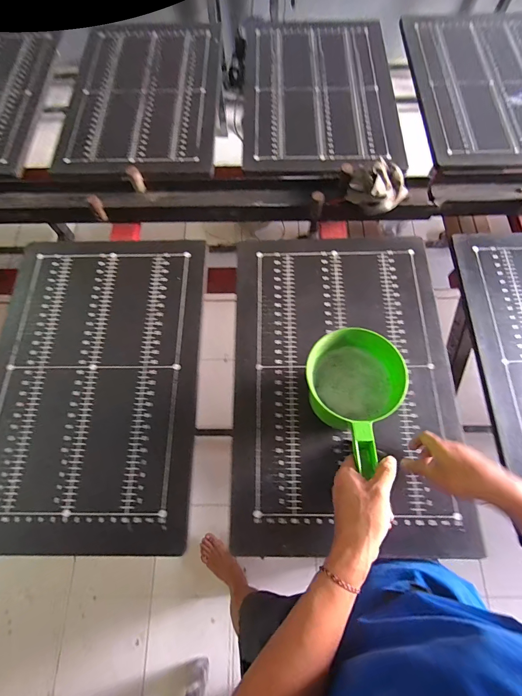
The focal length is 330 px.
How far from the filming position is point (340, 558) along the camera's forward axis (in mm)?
343

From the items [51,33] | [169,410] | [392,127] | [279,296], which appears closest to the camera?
[169,410]

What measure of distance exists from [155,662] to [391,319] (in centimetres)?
149.7

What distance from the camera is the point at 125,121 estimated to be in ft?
2.860

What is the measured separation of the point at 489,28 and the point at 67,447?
1620 mm

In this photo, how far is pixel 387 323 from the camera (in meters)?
0.649

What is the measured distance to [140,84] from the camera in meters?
0.927

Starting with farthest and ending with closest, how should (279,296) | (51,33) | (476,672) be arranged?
1. (51,33)
2. (279,296)
3. (476,672)

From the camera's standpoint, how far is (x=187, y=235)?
182.0 cm

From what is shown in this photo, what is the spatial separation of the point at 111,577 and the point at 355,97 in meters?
1.829

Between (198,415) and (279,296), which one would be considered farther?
(279,296)

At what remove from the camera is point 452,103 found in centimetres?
88.8

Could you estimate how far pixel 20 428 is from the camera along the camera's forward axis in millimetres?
597

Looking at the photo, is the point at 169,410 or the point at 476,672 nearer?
the point at 476,672

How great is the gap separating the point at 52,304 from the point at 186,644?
133.5 cm

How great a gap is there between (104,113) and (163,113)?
0.517 ft

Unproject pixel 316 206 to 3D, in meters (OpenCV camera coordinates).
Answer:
(0.121, -0.311, 0.725)

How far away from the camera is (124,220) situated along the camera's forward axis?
30.17 inches

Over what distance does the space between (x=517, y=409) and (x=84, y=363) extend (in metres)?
0.805

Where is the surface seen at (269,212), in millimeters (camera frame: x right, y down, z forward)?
(19, -314, 763)

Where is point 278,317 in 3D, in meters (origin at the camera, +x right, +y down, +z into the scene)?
(0.036, -0.061, 0.659)

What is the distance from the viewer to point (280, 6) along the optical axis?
176.7 centimetres

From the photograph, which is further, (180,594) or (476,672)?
(180,594)
